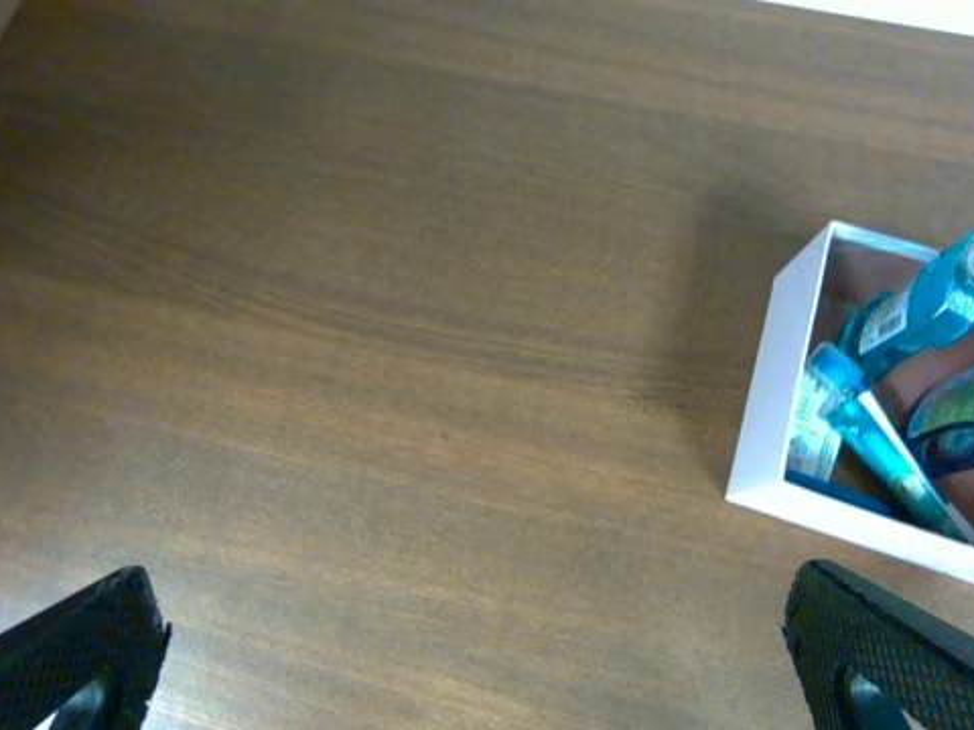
Query: Camera-to-teal bottle at 920,317 range?
a. 40.7 centimeters
b. 23.1 centimeters
Result: a
Query: Before grasping the teal bottle at 920,317, does the gripper need to go left?
a. No
b. Yes
Result: a
